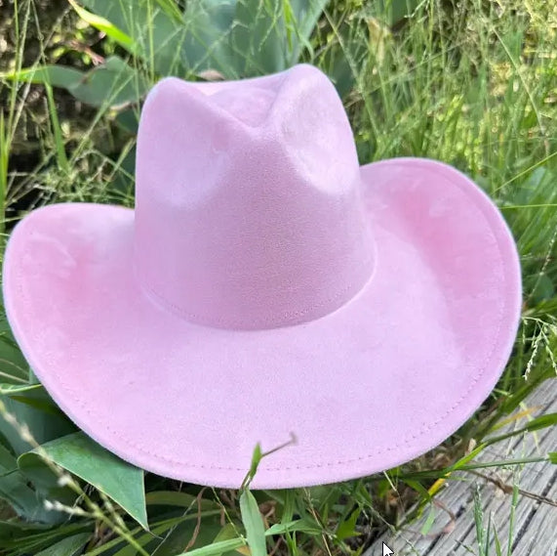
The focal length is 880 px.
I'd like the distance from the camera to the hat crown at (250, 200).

51.3 cm

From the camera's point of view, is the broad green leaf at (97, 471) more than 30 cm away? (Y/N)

Y

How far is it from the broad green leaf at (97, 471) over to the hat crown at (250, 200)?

17.5 cm

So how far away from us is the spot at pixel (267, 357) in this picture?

52.5 cm

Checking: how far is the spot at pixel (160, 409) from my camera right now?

50.3 cm

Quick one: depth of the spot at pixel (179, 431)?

49.4 cm

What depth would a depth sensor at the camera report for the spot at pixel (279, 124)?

51.4 cm

